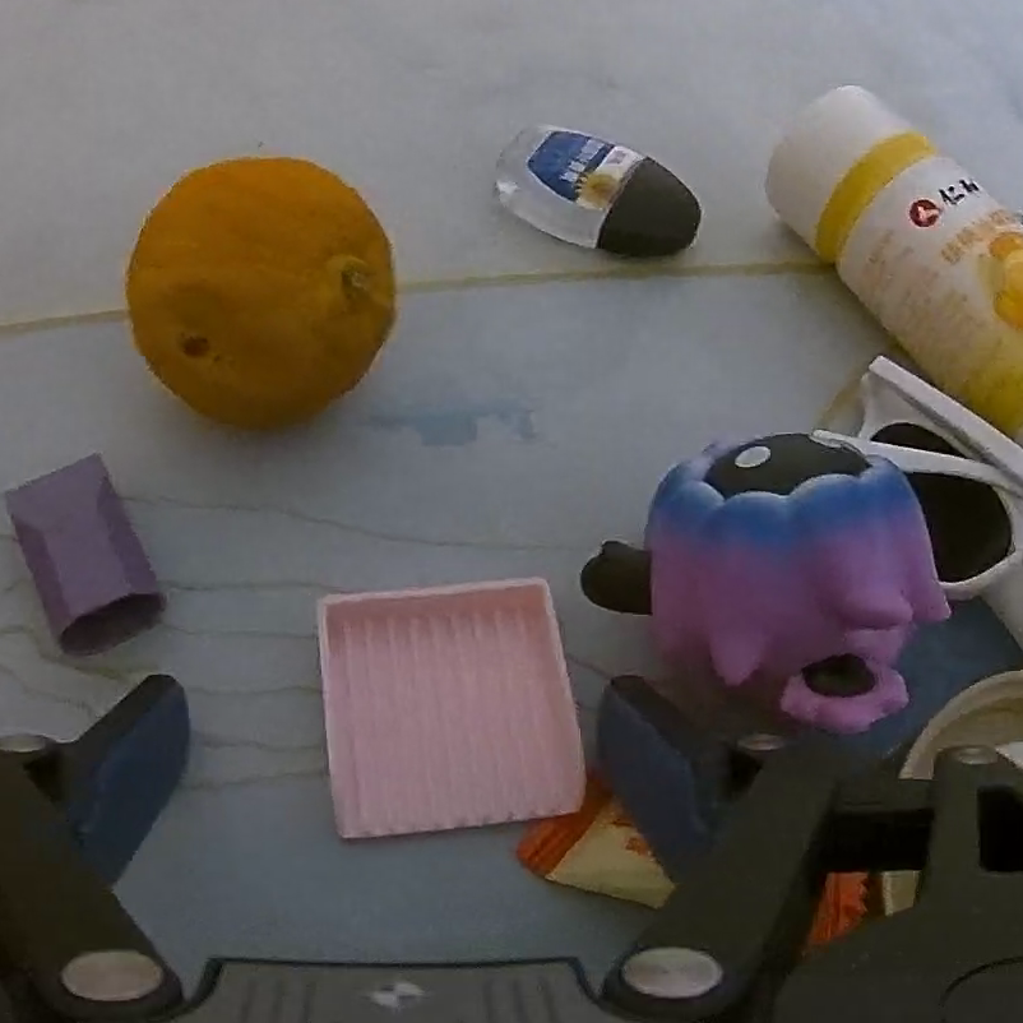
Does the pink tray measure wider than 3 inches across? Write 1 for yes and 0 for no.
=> 0
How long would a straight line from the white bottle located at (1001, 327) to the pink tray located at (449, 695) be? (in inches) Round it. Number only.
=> 6
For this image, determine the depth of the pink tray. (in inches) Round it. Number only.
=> 7
